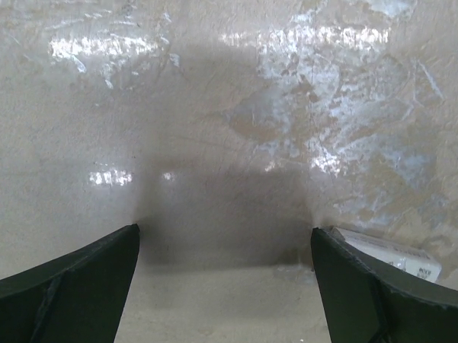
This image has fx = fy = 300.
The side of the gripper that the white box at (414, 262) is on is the right.
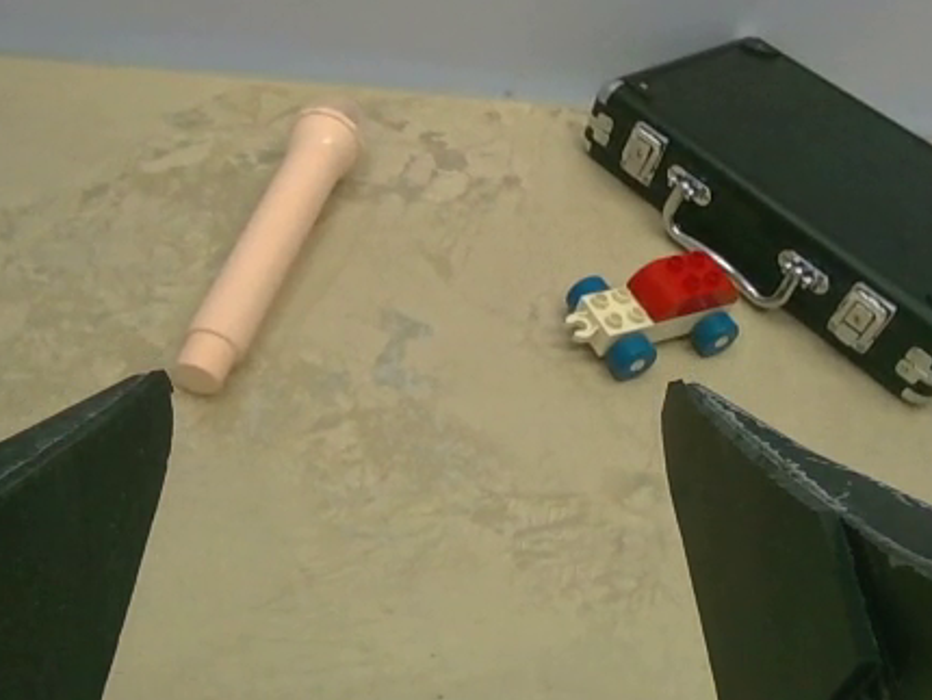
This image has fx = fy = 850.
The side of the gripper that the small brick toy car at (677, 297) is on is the right.
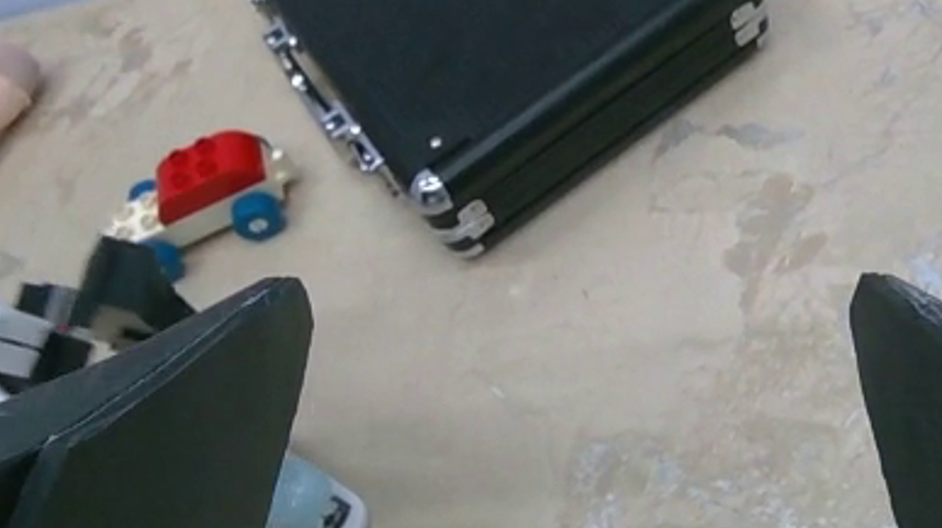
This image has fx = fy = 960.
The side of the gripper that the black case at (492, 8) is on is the left.
